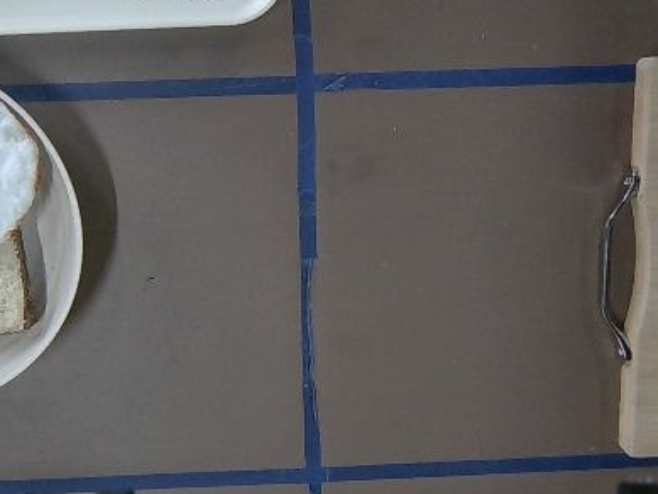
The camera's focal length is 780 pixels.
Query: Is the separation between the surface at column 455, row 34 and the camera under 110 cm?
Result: Yes
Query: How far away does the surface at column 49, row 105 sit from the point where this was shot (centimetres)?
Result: Approx. 44 cm
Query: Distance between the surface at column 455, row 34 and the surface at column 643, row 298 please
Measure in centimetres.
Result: Approx. 19 cm
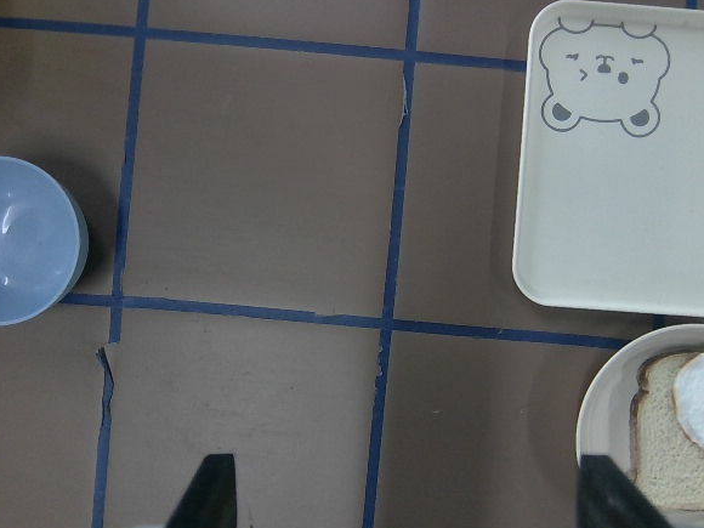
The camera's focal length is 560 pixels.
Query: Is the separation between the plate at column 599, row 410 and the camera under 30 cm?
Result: No
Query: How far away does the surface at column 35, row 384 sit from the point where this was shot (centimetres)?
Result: Approx. 50 cm
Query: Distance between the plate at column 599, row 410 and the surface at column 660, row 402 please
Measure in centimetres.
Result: Approx. 5 cm
